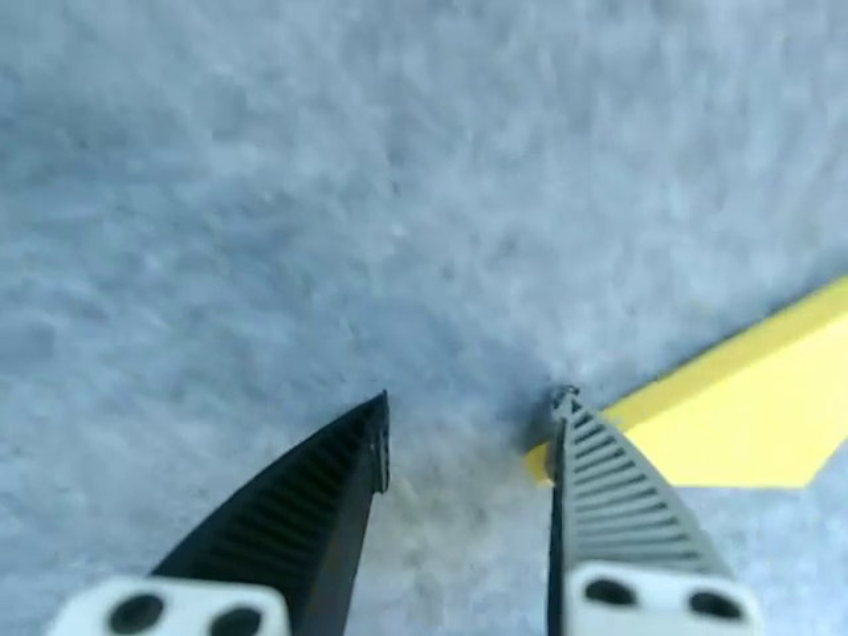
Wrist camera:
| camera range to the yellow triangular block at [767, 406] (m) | 0.120 |
